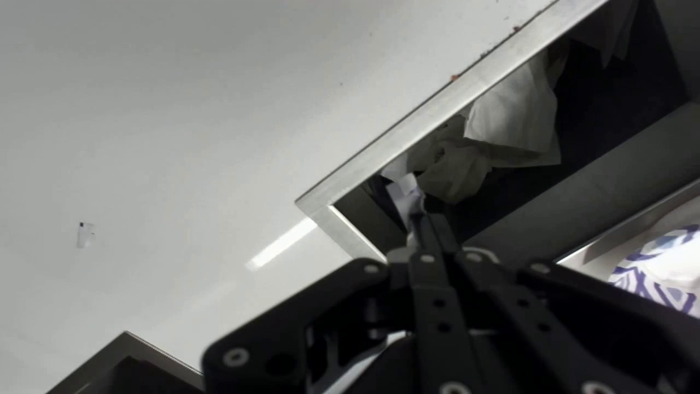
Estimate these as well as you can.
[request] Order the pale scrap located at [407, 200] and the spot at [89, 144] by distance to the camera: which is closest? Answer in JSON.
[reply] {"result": "pale scrap located at [407, 200]"}
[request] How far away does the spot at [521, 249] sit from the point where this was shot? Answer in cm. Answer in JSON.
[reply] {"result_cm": 33.7}
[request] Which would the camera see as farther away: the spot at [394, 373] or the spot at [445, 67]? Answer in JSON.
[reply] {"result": "spot at [445, 67]"}
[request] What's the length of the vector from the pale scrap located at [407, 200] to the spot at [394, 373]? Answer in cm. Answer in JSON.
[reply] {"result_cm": 9.1}
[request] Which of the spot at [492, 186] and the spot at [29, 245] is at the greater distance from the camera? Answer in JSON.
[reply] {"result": "spot at [492, 186]"}
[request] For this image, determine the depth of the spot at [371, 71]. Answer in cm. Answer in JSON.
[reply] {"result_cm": 22.6}
